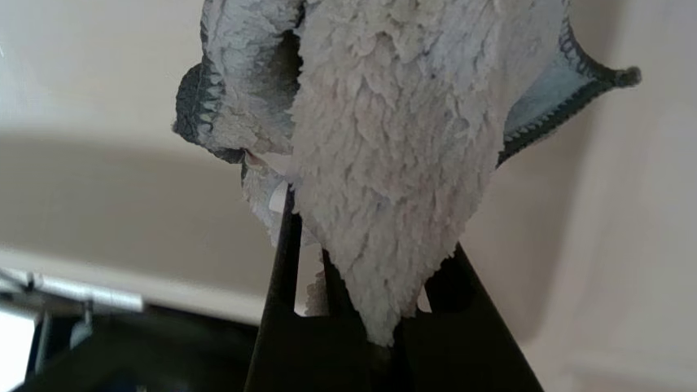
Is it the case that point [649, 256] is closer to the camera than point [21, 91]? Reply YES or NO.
YES
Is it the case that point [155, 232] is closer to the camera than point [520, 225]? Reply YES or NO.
NO
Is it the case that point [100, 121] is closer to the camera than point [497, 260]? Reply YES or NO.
NO
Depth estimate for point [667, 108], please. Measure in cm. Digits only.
26.8
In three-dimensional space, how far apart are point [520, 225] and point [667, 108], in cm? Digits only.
9.3
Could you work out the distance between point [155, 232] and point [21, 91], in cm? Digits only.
16.2
